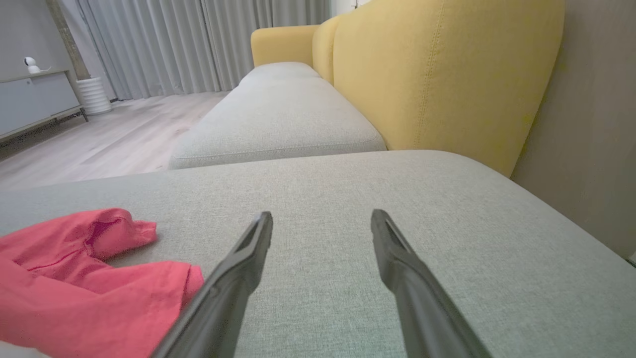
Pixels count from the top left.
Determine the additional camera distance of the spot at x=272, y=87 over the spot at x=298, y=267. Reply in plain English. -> Behind the spot at x=298, y=267, at a greater camera distance, sits the spot at x=272, y=87, by 0.89 meters.
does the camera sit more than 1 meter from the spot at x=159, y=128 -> Yes.
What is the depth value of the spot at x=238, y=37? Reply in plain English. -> The spot at x=238, y=37 has a depth from the camera of 3.14 meters.
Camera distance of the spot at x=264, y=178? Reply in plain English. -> The spot at x=264, y=178 is at a depth of 0.35 meters.
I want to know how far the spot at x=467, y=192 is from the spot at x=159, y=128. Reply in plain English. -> The distance of the spot at x=467, y=192 from the spot at x=159, y=128 is about 2.33 meters.
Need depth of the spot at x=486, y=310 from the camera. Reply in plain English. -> In camera coordinates, the spot at x=486, y=310 has a depth of 0.18 meters.
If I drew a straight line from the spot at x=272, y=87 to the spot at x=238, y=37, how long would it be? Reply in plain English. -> The distance from the spot at x=272, y=87 to the spot at x=238, y=37 is 2.72 meters.
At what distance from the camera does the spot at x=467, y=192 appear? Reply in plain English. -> Along the camera's viewing axis, the spot at x=467, y=192 is 0.31 meters out.
